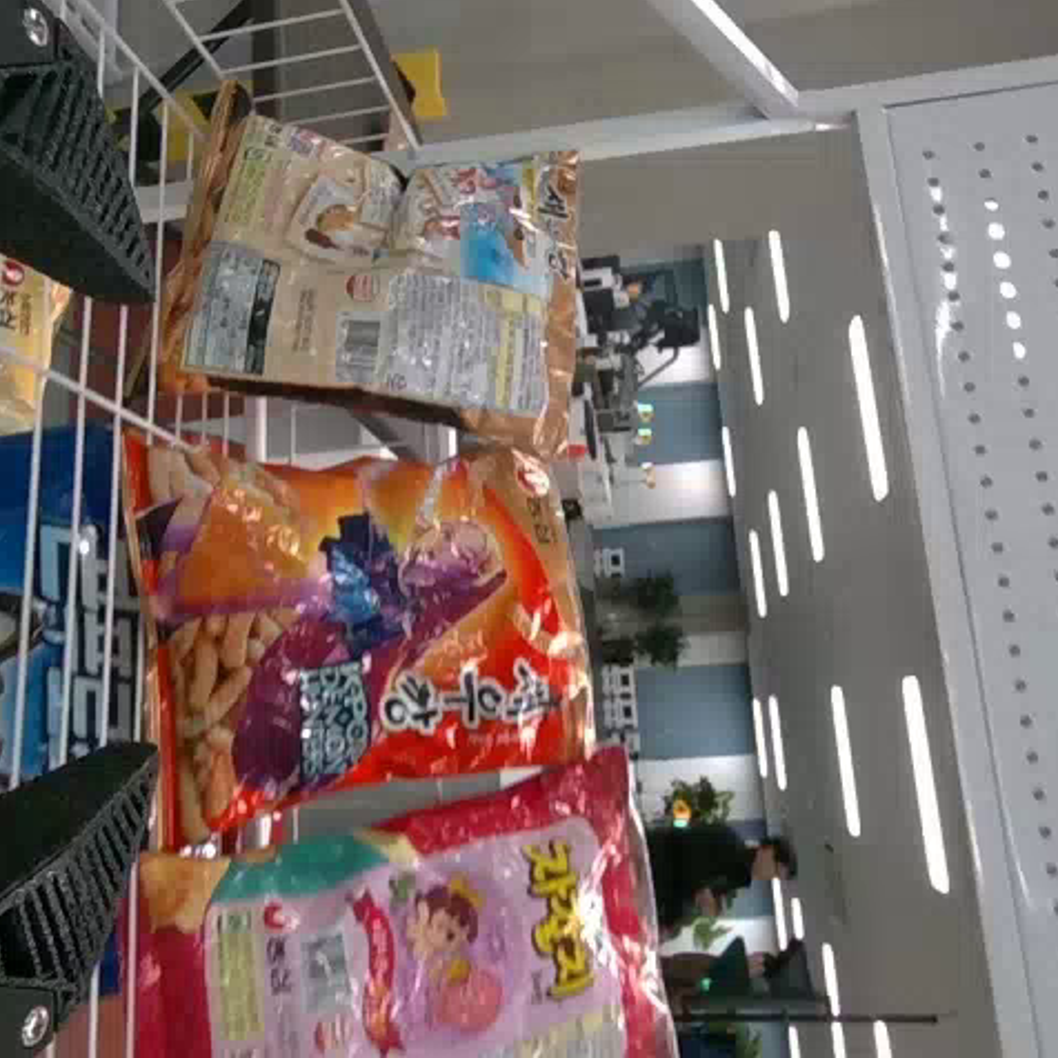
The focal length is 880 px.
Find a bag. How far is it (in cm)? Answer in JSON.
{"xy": [478, 925], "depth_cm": 37.6}
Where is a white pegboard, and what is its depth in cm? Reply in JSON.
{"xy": [1056, 236], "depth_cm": 42.7}
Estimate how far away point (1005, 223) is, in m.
0.43
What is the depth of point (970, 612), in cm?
39.4
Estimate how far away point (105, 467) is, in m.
0.42
